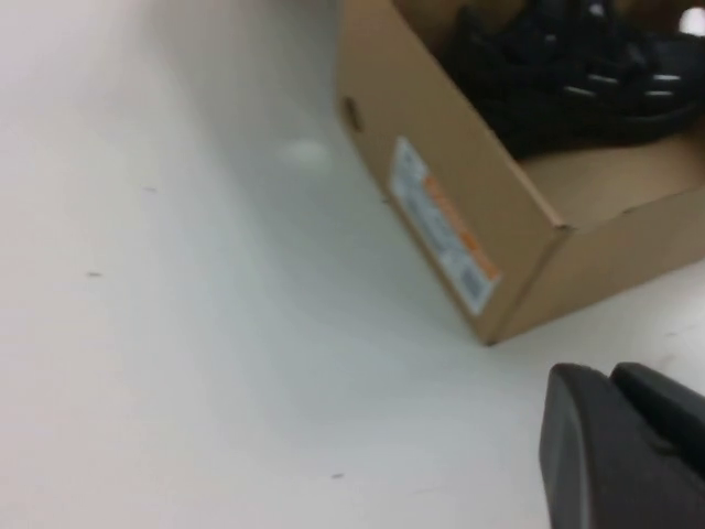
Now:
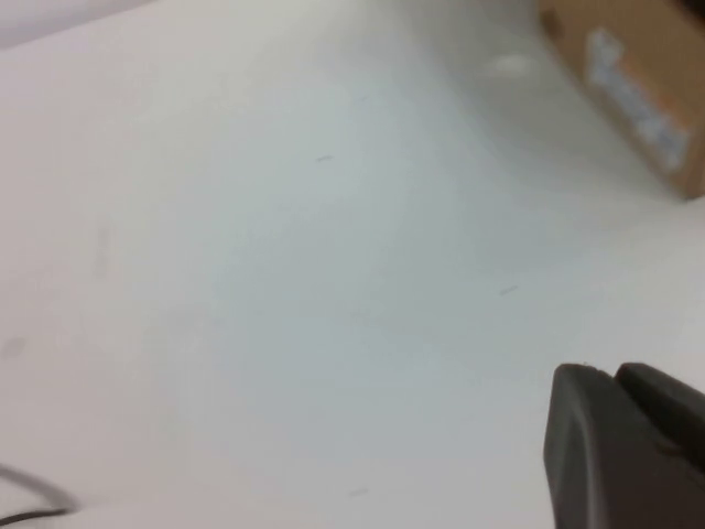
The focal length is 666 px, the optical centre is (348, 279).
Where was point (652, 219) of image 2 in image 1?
[456, 365]
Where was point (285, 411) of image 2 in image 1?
out of view
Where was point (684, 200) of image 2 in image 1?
[486, 344]
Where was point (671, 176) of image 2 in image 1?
[474, 318]
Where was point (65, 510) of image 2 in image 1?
out of view
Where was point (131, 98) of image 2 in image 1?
out of view
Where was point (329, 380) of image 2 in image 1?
out of view
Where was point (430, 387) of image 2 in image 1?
out of view
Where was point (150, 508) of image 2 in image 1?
out of view
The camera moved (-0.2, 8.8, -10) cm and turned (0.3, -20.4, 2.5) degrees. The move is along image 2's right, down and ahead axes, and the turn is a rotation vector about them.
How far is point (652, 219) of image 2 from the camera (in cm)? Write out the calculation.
Match in image 1: (456, 365)
Lens distortion: small
Corrected for the turn = (456, 365) rotated by (-0.3, 20.4, -2.5) degrees = (731, 369)
Parallax in y = 369 - 219 = 150 px
Pixels from centre = 369 - 279 = 90 px
Depth = (focal length * move down - pixels from centre * move ahead) / parallax = (666 * 8.8 - 90 * (-10)) / 150 = (5860.8 - (-900)) / 150 = 6760.8 / 150 = 45.1 cm
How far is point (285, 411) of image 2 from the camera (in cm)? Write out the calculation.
Match in image 1: out of view, so can't triangulate
Depth ≈ 42.9 cm
